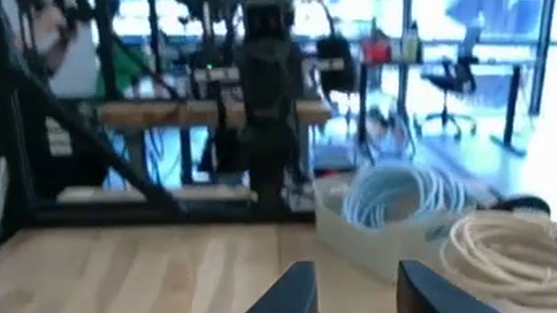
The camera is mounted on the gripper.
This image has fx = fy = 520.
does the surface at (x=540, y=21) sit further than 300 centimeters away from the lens Yes.
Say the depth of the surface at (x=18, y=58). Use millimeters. 741
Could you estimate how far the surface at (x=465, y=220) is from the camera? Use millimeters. 501
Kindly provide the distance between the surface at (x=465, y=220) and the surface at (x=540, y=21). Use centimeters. 434.2
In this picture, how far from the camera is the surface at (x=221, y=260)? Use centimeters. 66.6
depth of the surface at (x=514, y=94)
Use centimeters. 430.6
